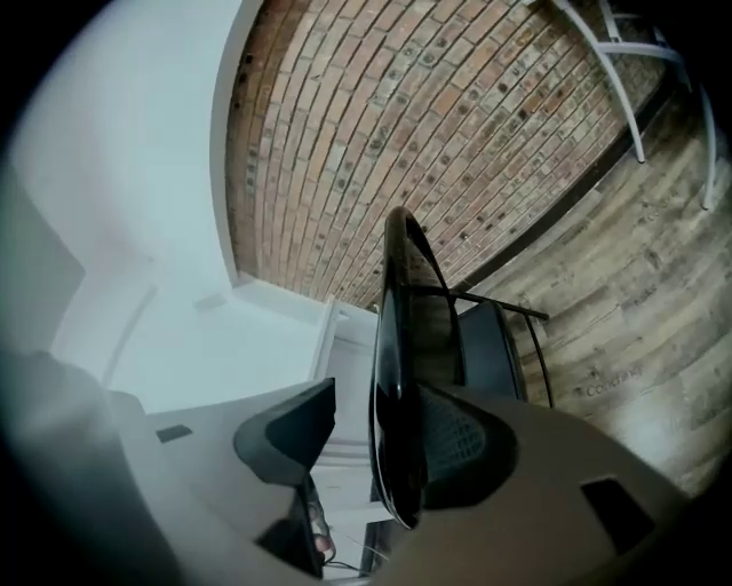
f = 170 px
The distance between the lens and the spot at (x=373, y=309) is 1.275 m.
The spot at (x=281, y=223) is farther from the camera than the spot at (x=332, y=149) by 0.269 m.
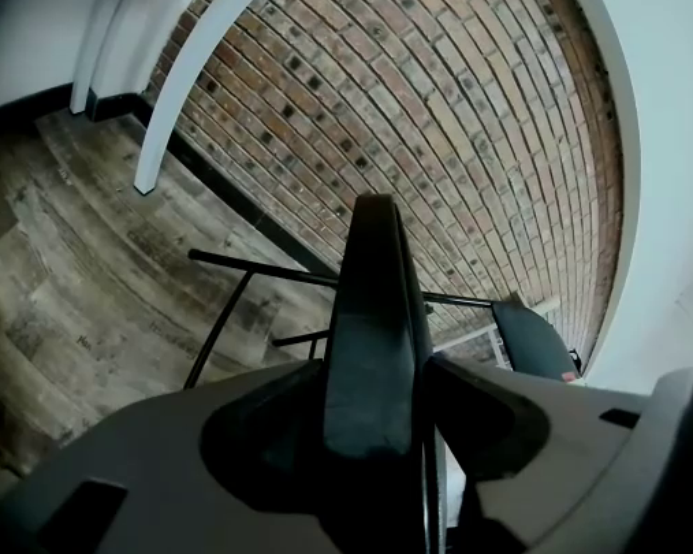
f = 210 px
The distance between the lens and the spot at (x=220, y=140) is 0.584 m.
